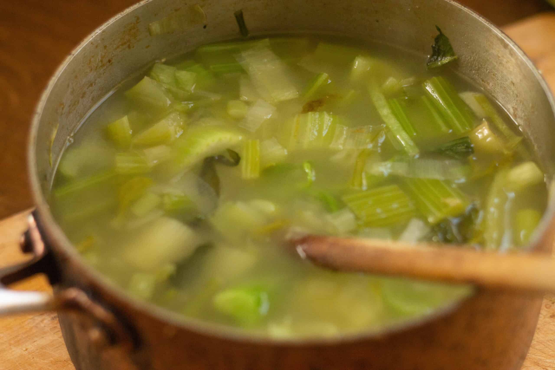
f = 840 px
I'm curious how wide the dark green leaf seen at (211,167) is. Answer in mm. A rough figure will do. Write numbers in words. ten millimetres
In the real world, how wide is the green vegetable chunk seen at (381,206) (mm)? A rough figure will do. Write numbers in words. fifteen millimetres
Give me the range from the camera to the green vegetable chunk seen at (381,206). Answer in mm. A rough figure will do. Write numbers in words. three hundred seventeen millimetres
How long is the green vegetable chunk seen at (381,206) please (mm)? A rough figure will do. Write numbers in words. twenty-seven millimetres
